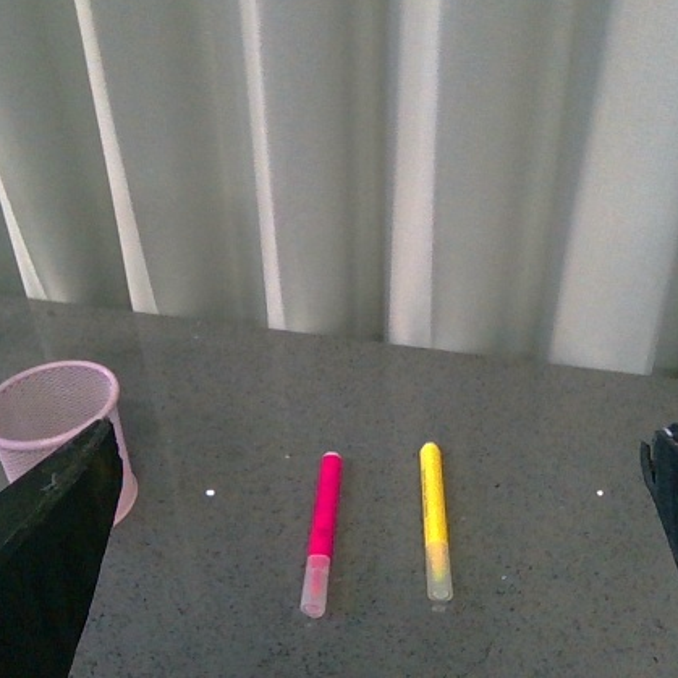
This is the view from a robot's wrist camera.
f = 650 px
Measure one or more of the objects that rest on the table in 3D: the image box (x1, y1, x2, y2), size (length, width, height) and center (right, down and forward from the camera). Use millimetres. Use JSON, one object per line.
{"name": "pink marker", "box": [301, 451, 341, 618], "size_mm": [128, 17, 15], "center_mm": [-10, 132, 461]}

